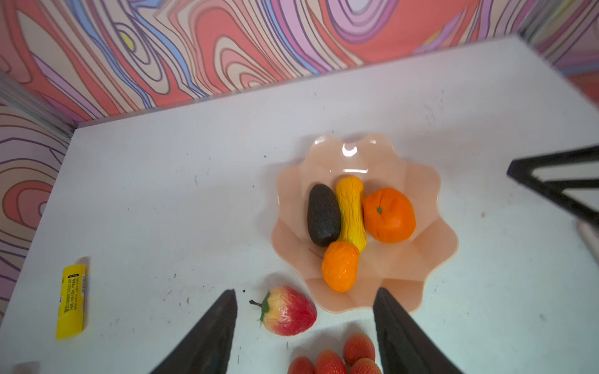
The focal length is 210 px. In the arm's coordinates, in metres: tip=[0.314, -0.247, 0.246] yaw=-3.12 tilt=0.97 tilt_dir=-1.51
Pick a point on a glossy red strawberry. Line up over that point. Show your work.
Glossy red strawberry: pixel (289, 310)
Spot straight below the gripper: (309, 306)
Offset right in the image ~ -0.026 m
Offset up in the image ~ -0.004 m
Image right, in the arm's axes = (cos(yaw), sin(yaw)) = (cos(-3.12), sin(-3.12)) = (-1.000, -0.022)
Image up, in the arm's axes = (-sin(yaw), cos(yaw)) = (0.022, -1.000)
Move = offset right * image right + offset up * image up = -0.026 * (-1.000, -0.022) + (-0.004) * (0.022, -1.000) = (0.026, 0.005) m
New position = tip + move = (0.314, -0.247) + (0.026, 0.005) = (0.340, -0.242) m
Length of the move = sqrt(0.026**2 + 0.005**2) = 0.026 m
Lined up already (within 0.02 m)? 0.026 >= 0.02, so no
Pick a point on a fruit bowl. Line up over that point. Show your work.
Fruit bowl: pixel (431, 259)
Spot straight below the gripper: (309, 306)
Offset right in the image ~ 0.160 m
Offset up in the image ~ 0.049 m
Image right, in the arm's axes = (cos(yaw), sin(yaw)) = (cos(-3.12), sin(-3.12)) = (-1.000, -0.022)
Image up, in the arm's axes = (-sin(yaw), cos(yaw)) = (0.022, -1.000)
Move = offset right * image right + offset up * image up = 0.160 * (-1.000, -0.022) + 0.049 * (0.022, -1.000) = (-0.159, -0.053) m
New position = tip + move = (0.314, -0.247) + (-0.159, -0.053) = (0.155, -0.300) m
Length of the move = sqrt((-0.159)**2 + (-0.053)**2) = 0.168 m
Lined up already (within 0.02 m)? 0.168 >= 0.02, so no
